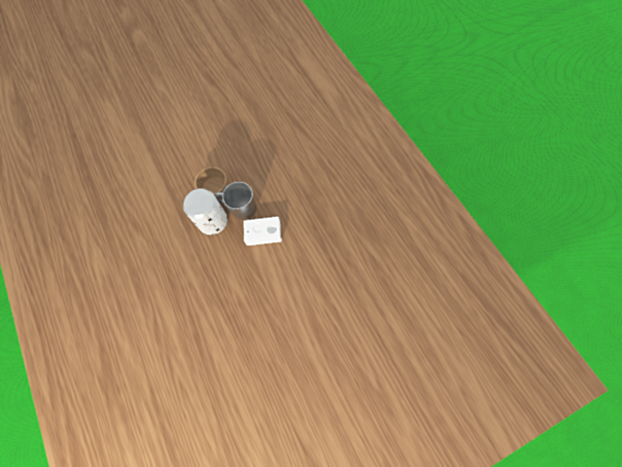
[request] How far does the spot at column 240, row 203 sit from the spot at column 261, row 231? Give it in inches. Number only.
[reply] 4
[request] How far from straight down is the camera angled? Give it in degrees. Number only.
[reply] 22
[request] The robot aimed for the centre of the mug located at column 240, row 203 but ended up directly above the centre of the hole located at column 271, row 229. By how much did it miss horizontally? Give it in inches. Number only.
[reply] 4
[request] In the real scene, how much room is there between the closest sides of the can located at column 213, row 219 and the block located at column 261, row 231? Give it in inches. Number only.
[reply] 2
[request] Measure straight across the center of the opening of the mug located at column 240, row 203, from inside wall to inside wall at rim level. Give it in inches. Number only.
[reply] 3
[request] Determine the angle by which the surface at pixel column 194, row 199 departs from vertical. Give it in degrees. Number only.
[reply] 90
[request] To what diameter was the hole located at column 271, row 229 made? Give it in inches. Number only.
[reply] 1
